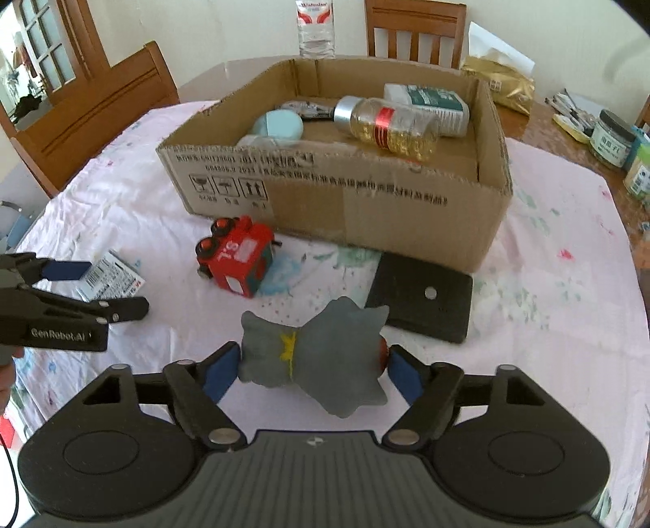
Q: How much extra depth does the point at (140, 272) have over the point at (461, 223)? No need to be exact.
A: 7 cm
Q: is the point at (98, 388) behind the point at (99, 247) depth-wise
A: No
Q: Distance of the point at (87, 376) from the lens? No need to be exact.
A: 18 cm
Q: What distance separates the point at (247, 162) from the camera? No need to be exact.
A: 18 cm
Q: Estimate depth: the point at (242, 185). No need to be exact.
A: 20 cm
